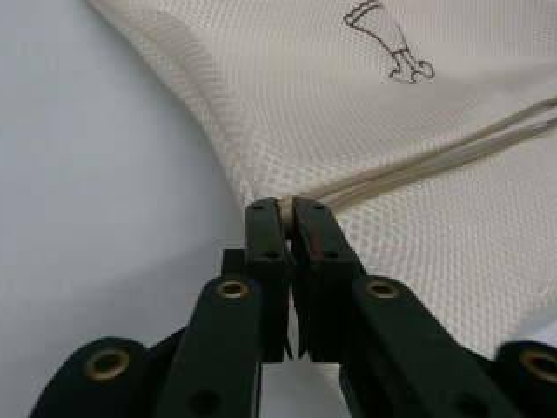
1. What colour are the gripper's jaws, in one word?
Black
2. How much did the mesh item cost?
I can't tell what it cost, since no price is visible in the photo.
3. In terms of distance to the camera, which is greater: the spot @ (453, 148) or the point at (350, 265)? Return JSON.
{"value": "spot @ (453, 148)"}
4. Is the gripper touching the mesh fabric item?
Yes, the tips of the gripper are at the edge of the mesh item, where its zip-like strip ends.
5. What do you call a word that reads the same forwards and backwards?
It is called a palindrome, such as "level".
